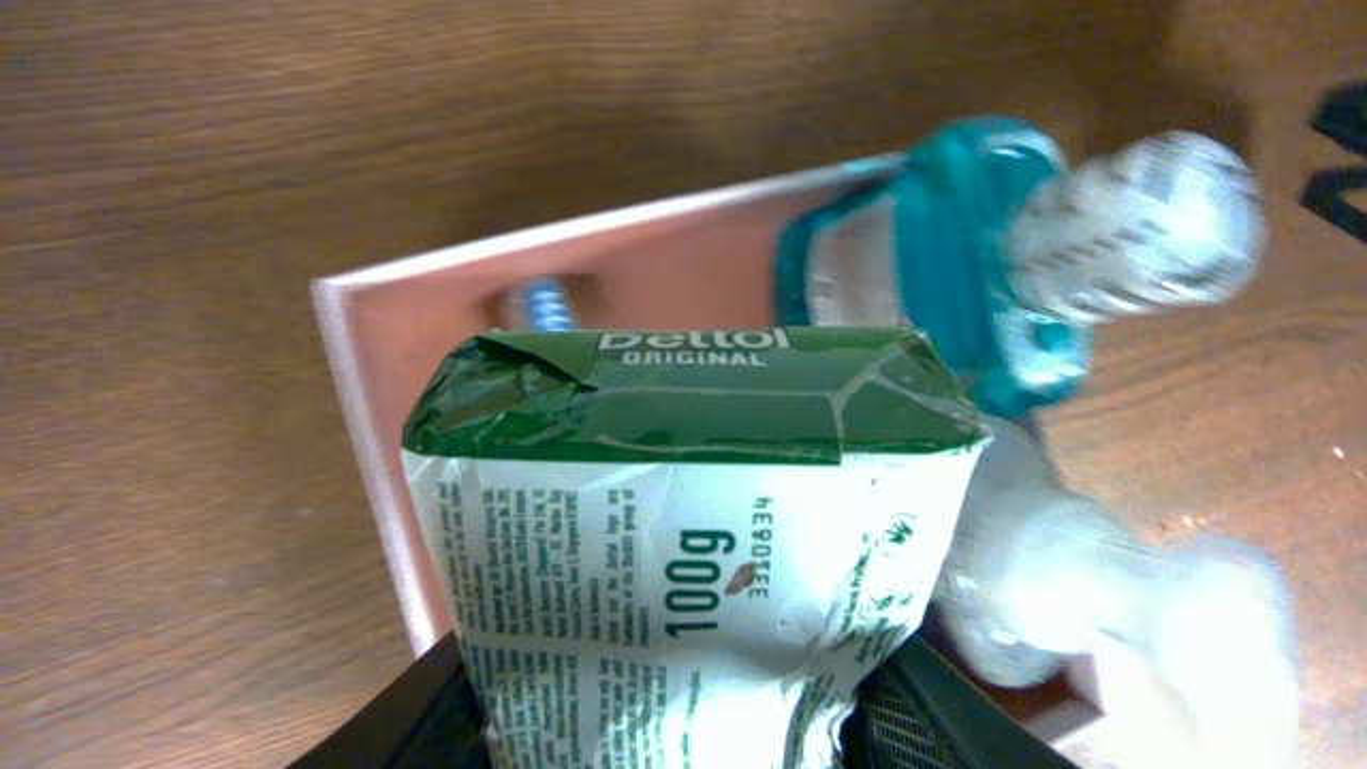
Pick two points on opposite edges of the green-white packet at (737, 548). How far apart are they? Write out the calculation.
True size ≈ 4.8 cm
Endpoints: (433, 552), (948, 546)
Size in the image = √((948 − 433)² + (552 − 546)²) = 515 px
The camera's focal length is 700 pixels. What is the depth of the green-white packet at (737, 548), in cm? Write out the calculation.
Distance = focal length × true size ÷ size in the image = 700 × 4.8 ÷ 515 = 6.5 cm
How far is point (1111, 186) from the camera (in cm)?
13.6
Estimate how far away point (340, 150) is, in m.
0.254
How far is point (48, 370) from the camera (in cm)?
22.9
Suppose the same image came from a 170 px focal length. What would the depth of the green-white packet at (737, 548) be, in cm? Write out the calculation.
Distance = focal length × true size ÷ size in the image = 170 × 4.8 ÷ 515 = 1.6 cm
